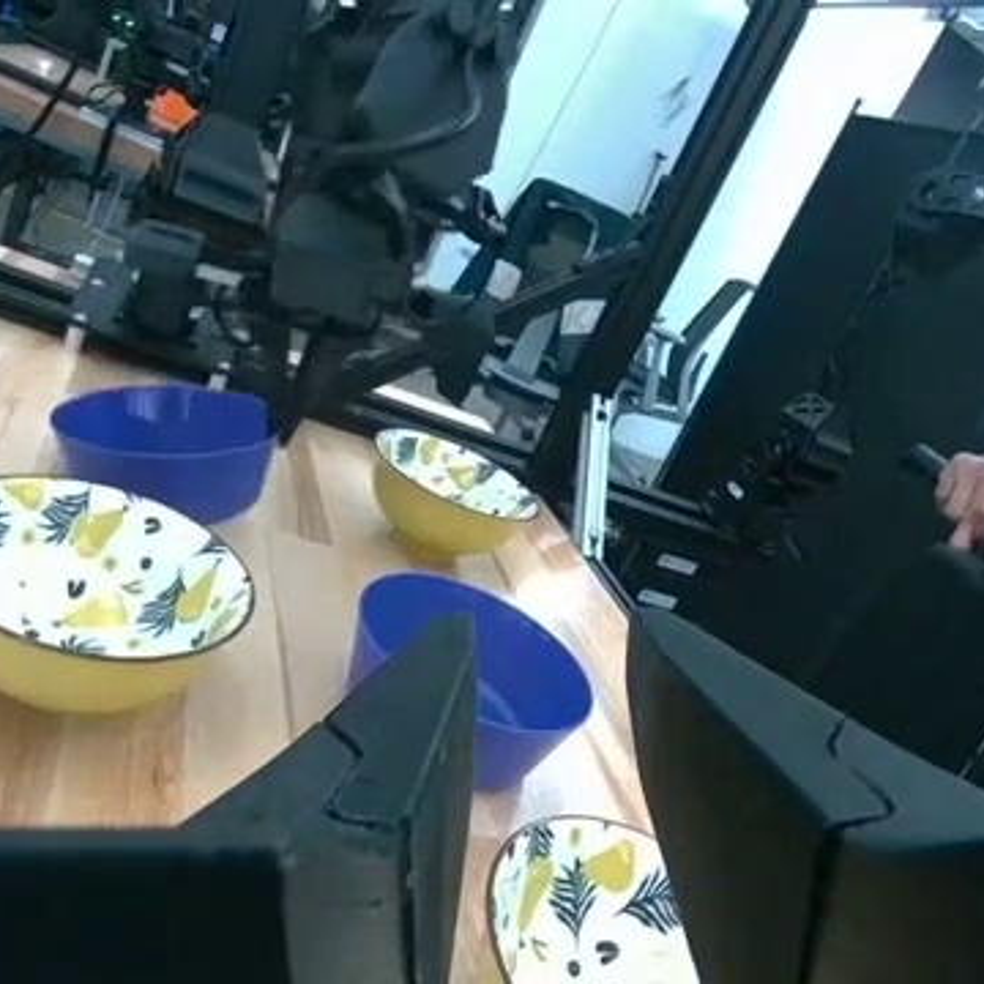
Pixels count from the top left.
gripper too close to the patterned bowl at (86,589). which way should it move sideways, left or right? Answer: right
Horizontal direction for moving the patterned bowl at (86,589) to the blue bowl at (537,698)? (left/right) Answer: right
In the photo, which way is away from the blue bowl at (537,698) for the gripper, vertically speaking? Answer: up
